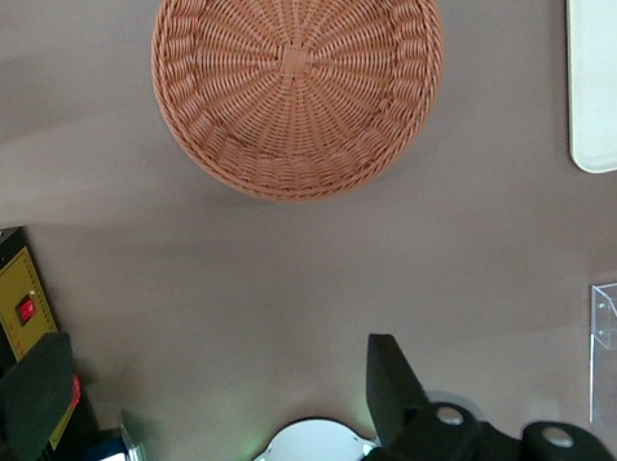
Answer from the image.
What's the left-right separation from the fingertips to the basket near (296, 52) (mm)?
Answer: right 53 mm
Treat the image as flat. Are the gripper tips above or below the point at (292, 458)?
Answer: above
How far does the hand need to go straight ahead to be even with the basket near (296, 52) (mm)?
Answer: 407 mm
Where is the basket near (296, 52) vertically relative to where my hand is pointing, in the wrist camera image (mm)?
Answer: up 127 mm
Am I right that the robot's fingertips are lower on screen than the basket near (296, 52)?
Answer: yes
